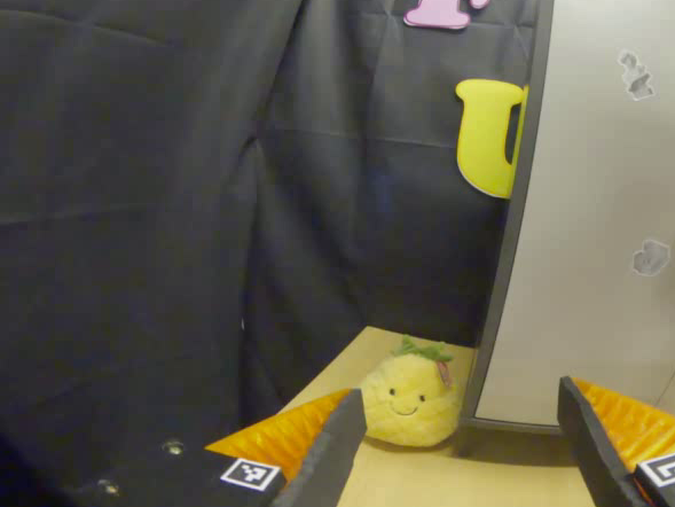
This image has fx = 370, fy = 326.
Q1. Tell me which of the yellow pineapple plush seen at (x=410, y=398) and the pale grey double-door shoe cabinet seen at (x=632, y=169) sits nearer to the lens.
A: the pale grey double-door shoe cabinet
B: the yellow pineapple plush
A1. A: the pale grey double-door shoe cabinet

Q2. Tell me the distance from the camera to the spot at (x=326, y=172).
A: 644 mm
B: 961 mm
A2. B: 961 mm

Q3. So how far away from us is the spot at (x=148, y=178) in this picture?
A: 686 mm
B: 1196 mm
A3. A: 686 mm

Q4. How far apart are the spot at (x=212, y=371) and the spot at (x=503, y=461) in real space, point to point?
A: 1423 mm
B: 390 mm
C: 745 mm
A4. C: 745 mm

